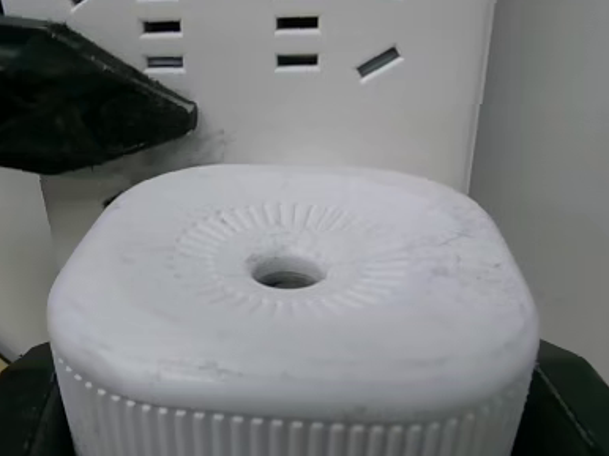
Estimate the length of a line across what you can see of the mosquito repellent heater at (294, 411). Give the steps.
Physical size ≈ 5.0 cm
Opposite edges: (65, 411), (523, 411)
Apparent size = 523 − 65 = 458 px
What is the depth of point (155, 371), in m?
0.060
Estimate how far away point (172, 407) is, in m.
0.060
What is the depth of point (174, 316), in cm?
6.6
